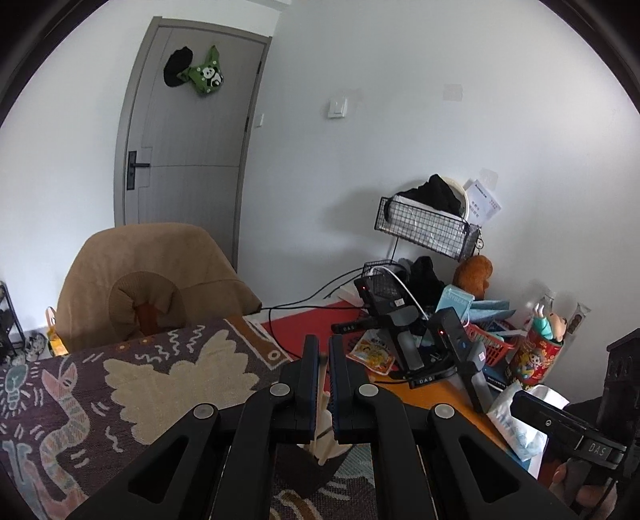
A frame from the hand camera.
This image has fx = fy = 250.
Question: distance camera the spot at pixel <502, 270>
[millimetres]
Answer: Close to 524 mm.

Question: Please report the distance between the lens and the spot at pixel <163, 160>. [millimetres]
Answer: About 1107 mm.

Question: In this picture, how far from the camera is the spot at pixel <121, 175>? [millimetres]
Answer: Roughly 960 mm from the viewpoint.

Question: In terms of distance to the camera, which is greater: the spot at pixel <175, 127> or the spot at pixel <499, 148>?
Answer: I'd go with the spot at pixel <175, 127>.

